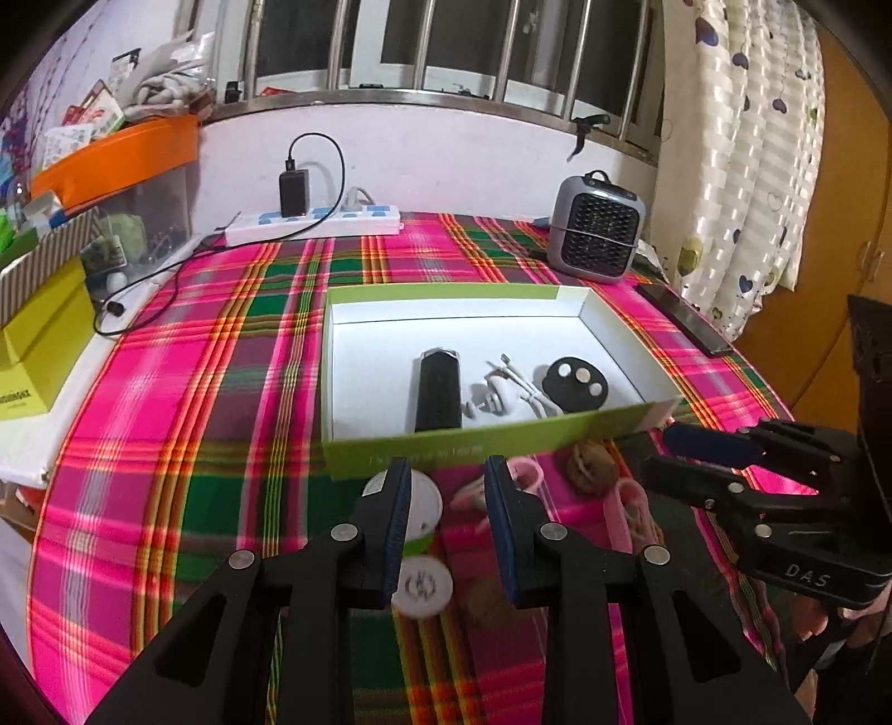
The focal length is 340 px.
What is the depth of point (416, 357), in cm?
25.4
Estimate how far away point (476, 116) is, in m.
0.45
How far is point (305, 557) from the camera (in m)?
0.07
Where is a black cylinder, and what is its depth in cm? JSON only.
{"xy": [438, 394], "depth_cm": 19.9}
